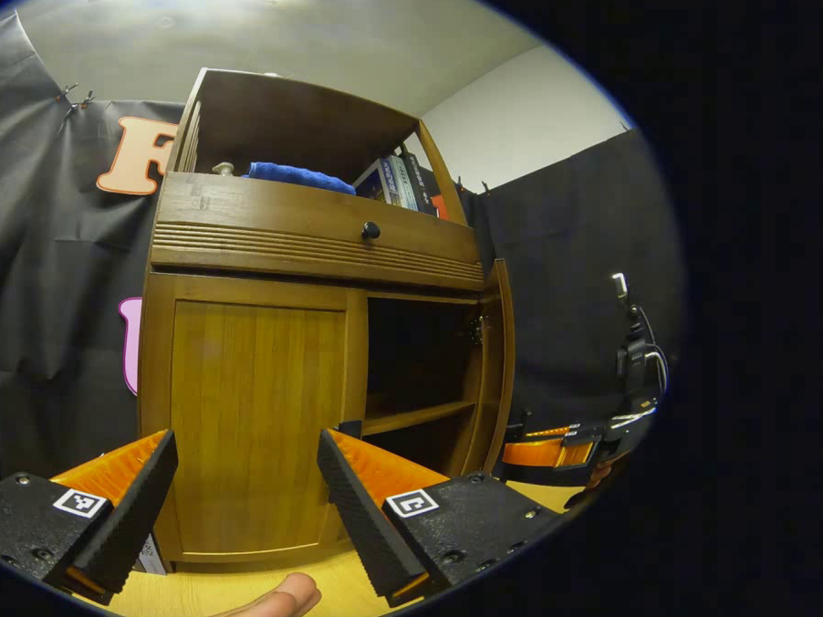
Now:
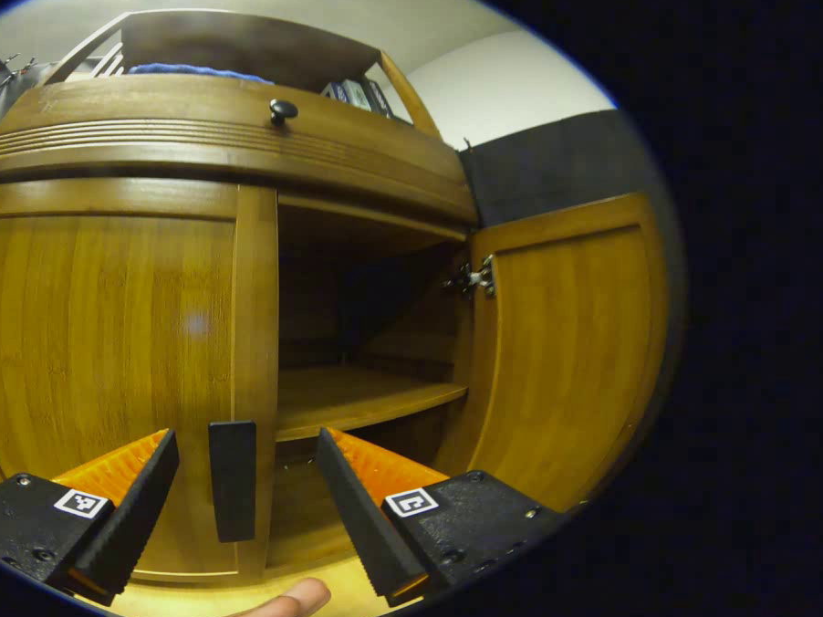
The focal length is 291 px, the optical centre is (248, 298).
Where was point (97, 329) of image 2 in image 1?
[272, 377]
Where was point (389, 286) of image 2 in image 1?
[420, 330]
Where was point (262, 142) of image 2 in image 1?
[357, 255]
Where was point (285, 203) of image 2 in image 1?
[371, 296]
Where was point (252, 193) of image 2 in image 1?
[354, 293]
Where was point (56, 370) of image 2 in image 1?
[243, 402]
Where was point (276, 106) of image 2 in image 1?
[366, 227]
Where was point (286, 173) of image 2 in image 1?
[373, 279]
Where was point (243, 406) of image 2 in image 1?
[347, 415]
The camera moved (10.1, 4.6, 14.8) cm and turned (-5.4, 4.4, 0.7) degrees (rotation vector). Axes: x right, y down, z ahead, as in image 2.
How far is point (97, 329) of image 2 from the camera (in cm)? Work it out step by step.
In image 1: (272, 377)
Lens distortion: too large to triangulate
Depth ≈ 17.0 cm
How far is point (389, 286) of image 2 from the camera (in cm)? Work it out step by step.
In image 1: (420, 330)
Lens distortion: too large to triangulate
Depth ≈ 44.8 cm
